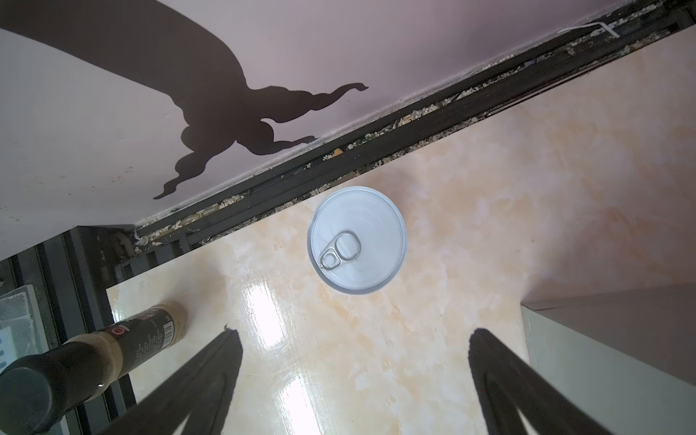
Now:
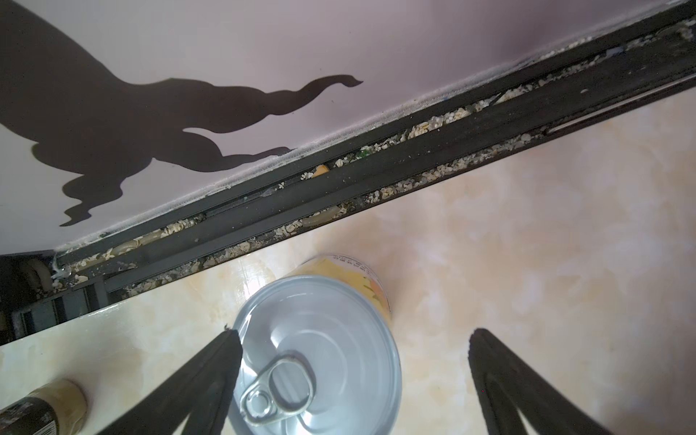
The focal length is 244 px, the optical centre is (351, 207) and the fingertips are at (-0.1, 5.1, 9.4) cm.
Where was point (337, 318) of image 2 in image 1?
[370, 209]
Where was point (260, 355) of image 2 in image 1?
[329, 233]
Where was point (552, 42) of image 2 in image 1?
[489, 58]
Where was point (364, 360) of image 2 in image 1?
[386, 229]
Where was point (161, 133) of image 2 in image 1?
[247, 122]
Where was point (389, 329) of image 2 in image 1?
[399, 214]
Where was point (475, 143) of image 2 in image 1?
[443, 124]
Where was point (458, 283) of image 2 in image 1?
[437, 209]
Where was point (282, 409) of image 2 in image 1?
[343, 260]
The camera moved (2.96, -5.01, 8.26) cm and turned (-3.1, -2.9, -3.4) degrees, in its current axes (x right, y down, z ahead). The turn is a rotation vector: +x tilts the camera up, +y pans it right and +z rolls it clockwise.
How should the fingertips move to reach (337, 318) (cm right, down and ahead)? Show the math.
Match in image 1: (370, 209)
Lens distortion: small
With the camera's turn undone = (370, 209) rotated by (3.1, 2.9, 3.4) degrees = (383, 197)
Disparity in y = 197 - 318 = -121 px
Pixels from centre = 197 - 207 = -10 px
Depth = (focal length * move down - pixels from centre * move ahead) / disparity = (244 * (-5.01) - (-10) * 8.26) / (-121) = (-1222.44 - (-82.6)) / (-121) = -1139.84 / (-121) = 9.4 cm
Right of the camera: about -0.5 cm
Down from the camera: about 4.0 cm
From the fingertips = (right, down, depth) - fingertips = (-0.5, 4.0, 9.4) - (-0.1, 5.1, 9.4) = (-0.4, -1.1, 0.0) cm
Would closing now pinch that exact spot? yes
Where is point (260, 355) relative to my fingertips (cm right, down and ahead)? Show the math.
Match in image 1: (329, 233)
Lens distortion: small
With the camera's turn undone = (329, 233) rotated by (3.1, 2.9, 3.4) degrees = (340, 219)
Disparity in y = 219 - 355 = -136 px
Pixels from centre = 219 - 207 = 12 px
Depth = (focal length * move down - pixels from centre * move ahead) / disparity = (244 * (-5.01) - 12 * 8.26) / (-136) = (-1222.44 - 99.12) / (-136) = -1321.56 / (-136) = 9.7 cm
Right of the camera: about -3.6 cm
Down from the camera: about 5.5 cm
From the fingertips = (right, down, depth) - fingertips = (-3.6, 5.5, 9.7) - (-0.1, 5.1, 9.4) = (-3.5, 0.4, 0.3) cm
Would closing now pinch that exact spot? maybe
